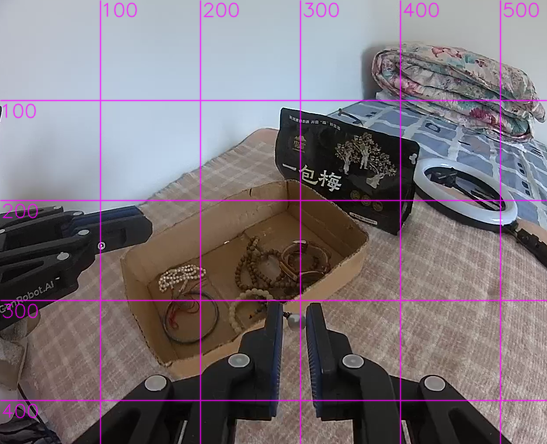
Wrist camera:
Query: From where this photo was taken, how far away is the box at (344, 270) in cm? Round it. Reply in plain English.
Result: The distance between the camera and the box at (344, 270) comes out to 28 centimeters.
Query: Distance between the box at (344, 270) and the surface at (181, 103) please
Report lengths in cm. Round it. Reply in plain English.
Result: Going straight from the box at (344, 270) to the surface at (181, 103) covers 44 centimeters.
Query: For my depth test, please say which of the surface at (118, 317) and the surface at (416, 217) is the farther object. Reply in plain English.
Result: Of the surface at (118, 317) and the surface at (416, 217), the one sitting further away is the surface at (416, 217).
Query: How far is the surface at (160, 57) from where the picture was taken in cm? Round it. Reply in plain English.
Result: The distance from the camera to the surface at (160, 57) is 40 centimeters.
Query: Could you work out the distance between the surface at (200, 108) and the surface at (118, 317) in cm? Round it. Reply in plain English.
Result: The distance of the surface at (200, 108) from the surface at (118, 317) is about 43 centimeters.
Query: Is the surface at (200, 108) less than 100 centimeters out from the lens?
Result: Yes.
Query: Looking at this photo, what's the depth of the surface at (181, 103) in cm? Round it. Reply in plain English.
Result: The depth of the surface at (181, 103) is 49 centimeters.
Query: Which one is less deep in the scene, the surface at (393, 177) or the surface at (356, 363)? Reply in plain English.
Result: In the comparison between the surface at (393, 177) and the surface at (356, 363), the closer to the camera is the surface at (356, 363).
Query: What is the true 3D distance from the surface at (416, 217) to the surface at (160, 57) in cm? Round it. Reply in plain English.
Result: The vector from the surface at (416, 217) to the surface at (160, 57) has a length of 54 centimeters.
